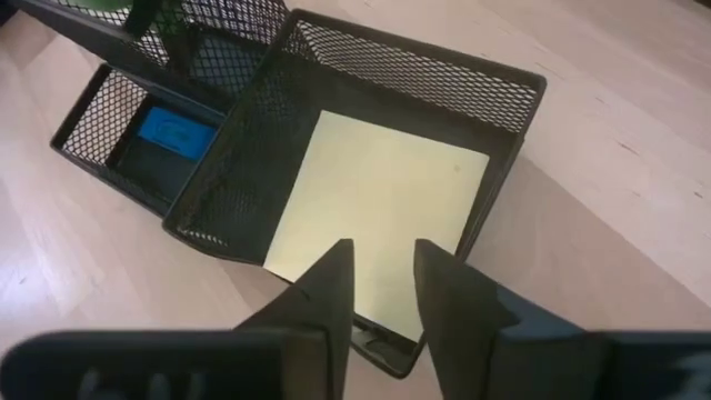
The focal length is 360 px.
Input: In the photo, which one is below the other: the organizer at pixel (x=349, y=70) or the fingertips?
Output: The fingertips
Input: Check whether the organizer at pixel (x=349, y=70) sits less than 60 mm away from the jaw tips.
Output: No
